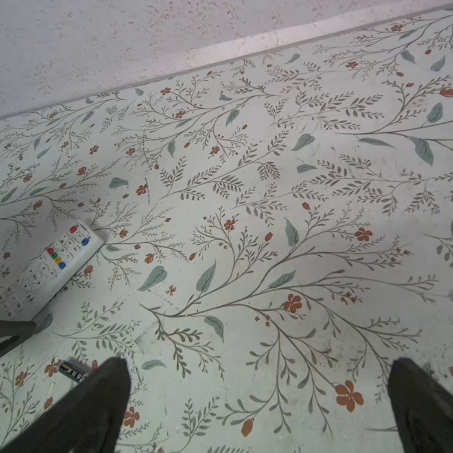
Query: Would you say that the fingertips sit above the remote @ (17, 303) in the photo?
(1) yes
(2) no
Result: 2
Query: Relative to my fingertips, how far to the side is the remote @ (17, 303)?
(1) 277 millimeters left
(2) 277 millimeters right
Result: 1
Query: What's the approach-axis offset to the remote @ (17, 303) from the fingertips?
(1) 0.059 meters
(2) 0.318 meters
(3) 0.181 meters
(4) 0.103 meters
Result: 3
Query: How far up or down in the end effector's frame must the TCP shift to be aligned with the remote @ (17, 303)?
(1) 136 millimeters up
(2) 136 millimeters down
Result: 2
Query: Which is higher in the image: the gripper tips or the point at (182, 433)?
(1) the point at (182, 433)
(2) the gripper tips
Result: 2
